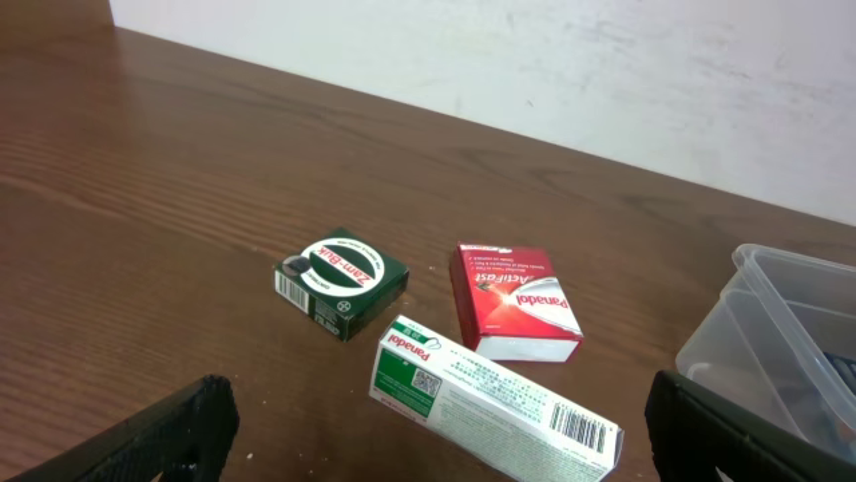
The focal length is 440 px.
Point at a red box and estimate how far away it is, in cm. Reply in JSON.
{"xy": [515, 315], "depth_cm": 28.1}
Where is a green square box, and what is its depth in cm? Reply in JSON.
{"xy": [340, 280], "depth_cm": 27.9}
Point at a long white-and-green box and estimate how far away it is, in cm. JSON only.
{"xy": [524, 429], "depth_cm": 20.0}
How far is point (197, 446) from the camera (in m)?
0.08
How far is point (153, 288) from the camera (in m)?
0.28
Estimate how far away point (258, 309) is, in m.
0.28
